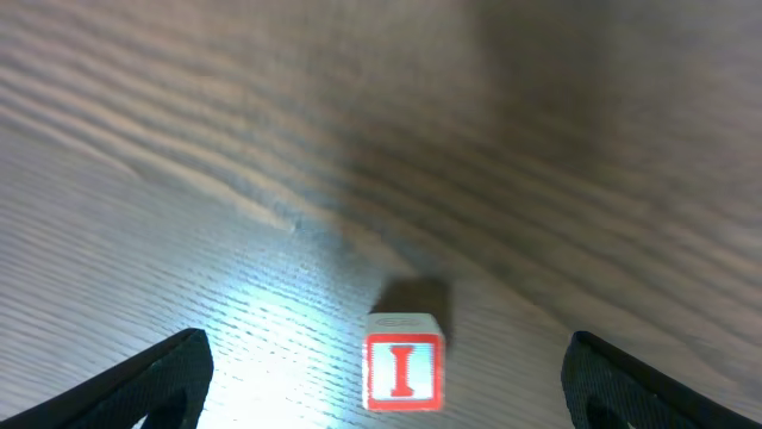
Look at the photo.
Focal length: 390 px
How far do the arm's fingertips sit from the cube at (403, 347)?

~5.5cm

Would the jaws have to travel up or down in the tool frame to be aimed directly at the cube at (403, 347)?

down

